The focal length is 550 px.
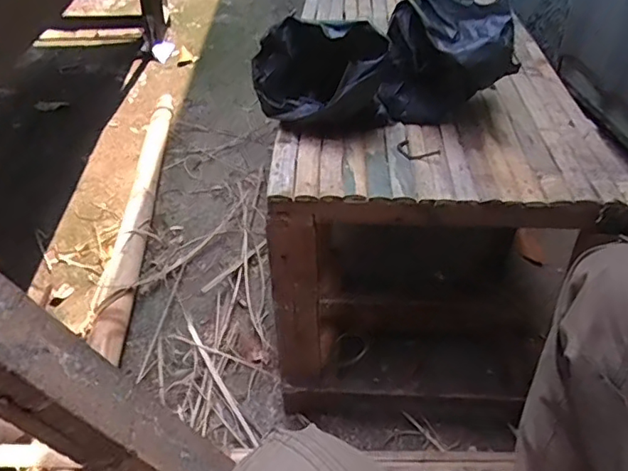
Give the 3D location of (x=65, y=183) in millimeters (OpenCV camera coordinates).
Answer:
(-656, -139, 1465)

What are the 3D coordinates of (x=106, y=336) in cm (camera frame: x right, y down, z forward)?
(-37.2, 18.2, 100.0)

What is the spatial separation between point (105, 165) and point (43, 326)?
1.25 metres

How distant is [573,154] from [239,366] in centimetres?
64.7

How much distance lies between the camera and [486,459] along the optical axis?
0.84 meters

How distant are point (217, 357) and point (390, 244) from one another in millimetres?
433

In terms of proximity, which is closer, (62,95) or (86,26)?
(62,95)

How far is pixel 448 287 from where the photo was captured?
3.383 feet

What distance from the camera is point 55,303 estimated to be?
114.3 cm

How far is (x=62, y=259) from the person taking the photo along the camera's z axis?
4.015 ft

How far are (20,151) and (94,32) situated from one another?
1044 millimetres

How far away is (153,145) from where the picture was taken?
155.7cm

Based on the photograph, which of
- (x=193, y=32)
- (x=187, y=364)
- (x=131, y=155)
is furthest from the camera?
(x=193, y=32)

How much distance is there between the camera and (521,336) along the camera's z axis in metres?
1.03

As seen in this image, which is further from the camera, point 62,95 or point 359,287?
point 62,95

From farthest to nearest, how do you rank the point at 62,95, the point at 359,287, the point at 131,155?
the point at 62,95 → the point at 131,155 → the point at 359,287

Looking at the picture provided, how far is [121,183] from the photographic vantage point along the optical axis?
1467mm

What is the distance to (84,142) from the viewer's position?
1636 mm

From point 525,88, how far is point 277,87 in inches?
16.60

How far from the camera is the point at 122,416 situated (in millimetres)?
414

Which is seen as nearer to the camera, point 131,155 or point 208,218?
point 208,218

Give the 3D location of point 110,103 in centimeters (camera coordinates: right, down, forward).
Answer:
(-68.1, -44.2, 184.8)

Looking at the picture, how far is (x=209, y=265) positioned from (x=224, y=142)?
552 mm
